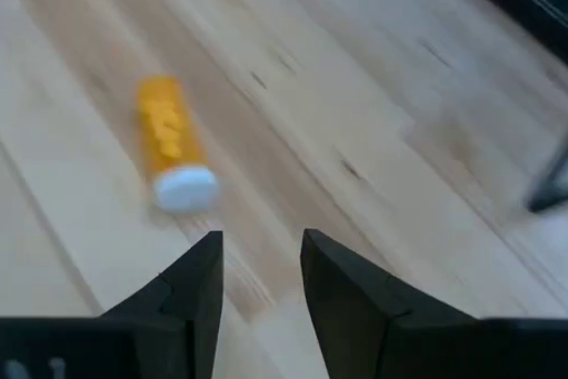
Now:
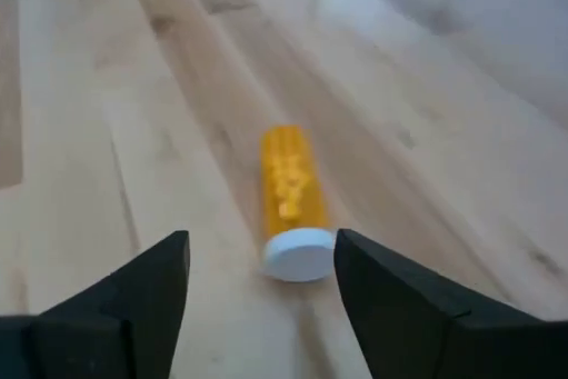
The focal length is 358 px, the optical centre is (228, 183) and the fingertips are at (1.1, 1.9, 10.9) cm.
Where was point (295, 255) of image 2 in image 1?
[186, 189]
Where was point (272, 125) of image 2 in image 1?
[147, 72]
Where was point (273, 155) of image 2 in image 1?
[150, 102]
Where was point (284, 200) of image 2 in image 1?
[164, 141]
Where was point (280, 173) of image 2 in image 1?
[158, 118]
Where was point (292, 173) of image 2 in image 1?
[169, 118]
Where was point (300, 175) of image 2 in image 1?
[176, 118]
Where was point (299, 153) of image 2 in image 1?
[174, 101]
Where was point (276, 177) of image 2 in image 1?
[154, 122]
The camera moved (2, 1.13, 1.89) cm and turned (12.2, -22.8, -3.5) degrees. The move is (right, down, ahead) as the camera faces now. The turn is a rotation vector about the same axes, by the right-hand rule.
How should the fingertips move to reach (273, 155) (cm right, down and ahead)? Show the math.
Match in image 1: (150, 102)
Lens distortion: small
Corrected for the turn = (150, 102) rotated by (-12.2, 22.8, 3.5) degrees = (298, 181)
Disparity in y = 181 − 155 = 26 px
Pixels from centre = 181 − 183 = -2 px
Depth = (focal length × move down − pixels from centre × move ahead) / disparity = (358 × 1.13 − (-2) × 1.89) / 26 = (404.54 − (-3.78)) / 26 = 408.32 / 26 = 15.7 cm
Right of the camera = (x − centre x) × depth / focal length = (273 − 228) × 15.7 / 358 = 2.0 cm
Down from the camera = (y − centre y) × depth / focal length = (155 − 183) × 15.7 / 358 = -1.2 cm
From the fingertips = (right, down, depth) − fingertips = (2.0, -1.2, 15.7) − (1.1, 1.9, 10.9) = (0.9, -3.1, 4.8) cm
Would the fingertips close on that exact spot? no
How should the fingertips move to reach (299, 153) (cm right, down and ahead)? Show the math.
Match in image 1: (174, 101)
Lens distortion: small
Corrected for the turn = (174, 101) rotated by (-12.2, 22.8, 3.5) degrees = (322, 180)
Disparity in y = 180 − 153 = 27 px
Pixels from centre = 180 − 183 = -3 px
Depth = (focal length × move down − pixels from centre × move ahead) / disparity = (358 × 1.13 − (-3) × 1.89) / 27 = (404.54 − (-5.67)) / 27 = 410.21 / 27 = 15.2 cm
Right of the camera = (x − centre x) × depth / focal length = (299 − 228) × 15.2 / 358 = 3.0 cm
Down from the camera = (y − centre y) × depth / focal length = (153 − 183) × 15.2 / 358 = -1.3 cm
From the fingertips = (right, down, depth) − fingertips = (3.0, -1.3, 15.2) − (1.1, 1.9, 10.9) = (1.9, -3.2, 4.3) cm
Would the fingertips close on that exact spot? no
